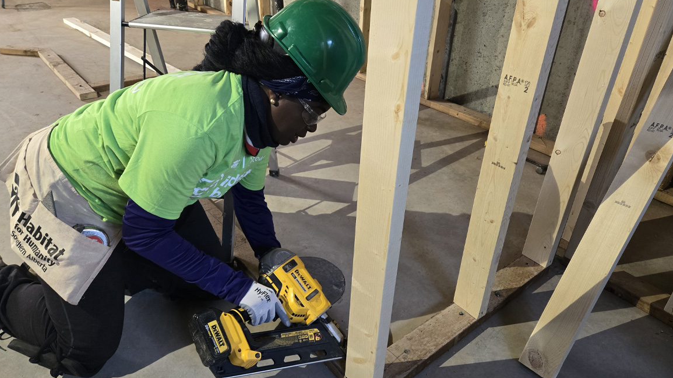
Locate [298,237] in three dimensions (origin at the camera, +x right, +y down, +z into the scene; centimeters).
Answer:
(-19, 25, 224)

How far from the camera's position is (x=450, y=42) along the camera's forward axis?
360 centimetres

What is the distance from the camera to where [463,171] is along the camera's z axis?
2871 millimetres

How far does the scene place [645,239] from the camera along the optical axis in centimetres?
229

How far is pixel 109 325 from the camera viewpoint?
148 centimetres

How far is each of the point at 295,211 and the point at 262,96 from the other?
1.32 metres

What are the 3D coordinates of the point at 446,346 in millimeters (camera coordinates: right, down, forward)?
(411, 591, 1664)

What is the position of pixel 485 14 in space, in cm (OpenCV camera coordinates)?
(109, -128, 323)

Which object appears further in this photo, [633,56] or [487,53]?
[487,53]

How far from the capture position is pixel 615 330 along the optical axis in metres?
1.79

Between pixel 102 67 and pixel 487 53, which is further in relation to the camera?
pixel 102 67

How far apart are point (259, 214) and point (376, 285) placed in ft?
2.45

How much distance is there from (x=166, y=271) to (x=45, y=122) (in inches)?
87.5

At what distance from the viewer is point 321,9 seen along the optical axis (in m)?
1.15

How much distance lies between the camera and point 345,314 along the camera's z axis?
6.05 feet

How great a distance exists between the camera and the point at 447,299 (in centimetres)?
194

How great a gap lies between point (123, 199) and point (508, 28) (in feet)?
9.18

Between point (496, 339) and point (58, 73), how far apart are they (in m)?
4.07

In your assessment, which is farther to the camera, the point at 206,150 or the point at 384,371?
the point at 384,371

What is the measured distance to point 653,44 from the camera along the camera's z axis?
1.65m

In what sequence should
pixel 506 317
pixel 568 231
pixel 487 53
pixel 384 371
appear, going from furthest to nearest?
1. pixel 487 53
2. pixel 568 231
3. pixel 506 317
4. pixel 384 371

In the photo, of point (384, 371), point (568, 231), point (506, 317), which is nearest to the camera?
point (384, 371)

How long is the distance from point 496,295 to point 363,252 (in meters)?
1.01
